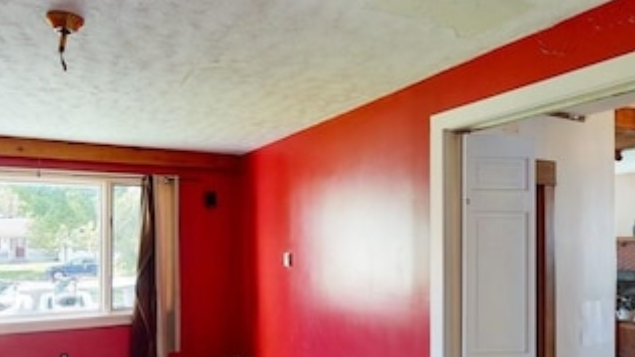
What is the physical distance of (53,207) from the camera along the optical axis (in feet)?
15.9

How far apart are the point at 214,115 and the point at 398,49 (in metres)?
1.71

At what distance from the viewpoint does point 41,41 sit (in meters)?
2.35

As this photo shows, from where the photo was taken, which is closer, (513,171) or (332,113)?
(513,171)

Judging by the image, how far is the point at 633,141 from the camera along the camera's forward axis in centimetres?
572

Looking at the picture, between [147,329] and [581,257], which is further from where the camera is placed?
[147,329]

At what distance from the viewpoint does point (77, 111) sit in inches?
142

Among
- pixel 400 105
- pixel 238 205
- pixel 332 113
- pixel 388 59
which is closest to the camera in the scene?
pixel 388 59

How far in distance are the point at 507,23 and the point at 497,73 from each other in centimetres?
32

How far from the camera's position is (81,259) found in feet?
16.1

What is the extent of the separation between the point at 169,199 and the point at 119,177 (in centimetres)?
54

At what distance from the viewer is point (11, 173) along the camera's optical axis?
4.60 meters

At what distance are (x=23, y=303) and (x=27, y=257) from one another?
0.44 metres

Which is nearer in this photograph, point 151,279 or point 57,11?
point 57,11

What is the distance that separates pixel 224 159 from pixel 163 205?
813 millimetres

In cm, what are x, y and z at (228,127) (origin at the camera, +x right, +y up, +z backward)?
(-74, 40, -417)

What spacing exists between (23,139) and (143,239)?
141 cm

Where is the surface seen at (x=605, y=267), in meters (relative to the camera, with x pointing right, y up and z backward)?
(1.99, -0.63, -3.60)

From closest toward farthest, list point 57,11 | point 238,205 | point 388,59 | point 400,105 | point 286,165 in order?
point 57,11, point 388,59, point 400,105, point 286,165, point 238,205

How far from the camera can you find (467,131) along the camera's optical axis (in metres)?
2.75

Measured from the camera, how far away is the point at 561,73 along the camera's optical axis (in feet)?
7.11

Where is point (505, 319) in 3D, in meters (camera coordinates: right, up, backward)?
(0.97, -0.75, -2.65)

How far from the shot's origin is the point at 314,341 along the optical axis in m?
3.95
